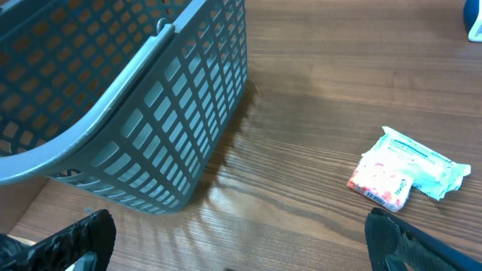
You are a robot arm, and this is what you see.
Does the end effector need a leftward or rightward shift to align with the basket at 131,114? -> Left.
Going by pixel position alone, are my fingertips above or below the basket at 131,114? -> Below.
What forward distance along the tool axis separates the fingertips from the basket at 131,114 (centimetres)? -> 12.7 cm.
